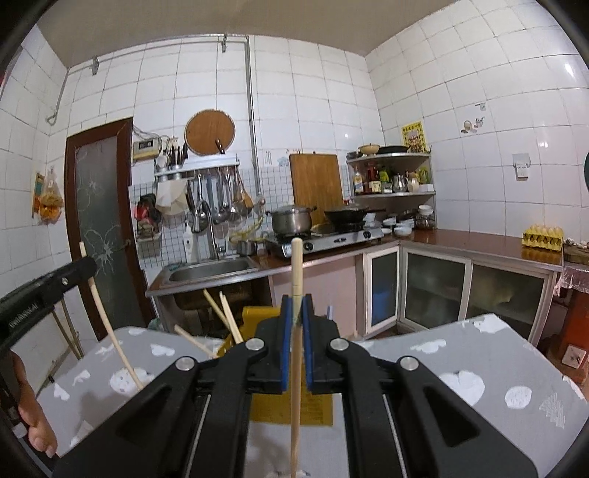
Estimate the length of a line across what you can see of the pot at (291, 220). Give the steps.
True span ~ 18.0 cm
Opposite edges: (291, 204), (291, 235)
Span in the image = 235 - 204 = 31 px
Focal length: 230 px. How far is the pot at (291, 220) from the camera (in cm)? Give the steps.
Depth = focal length * true span / span in the image = 230 * 18.0 / 31 = 133.5 cm
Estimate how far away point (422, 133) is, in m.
1.599
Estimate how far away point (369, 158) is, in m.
1.715
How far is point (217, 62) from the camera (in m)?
1.349
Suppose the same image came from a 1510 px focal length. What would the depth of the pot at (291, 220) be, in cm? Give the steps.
Depth = focal length * true span / span in the image = 1510 * 18.0 / 31 = 876.8 cm
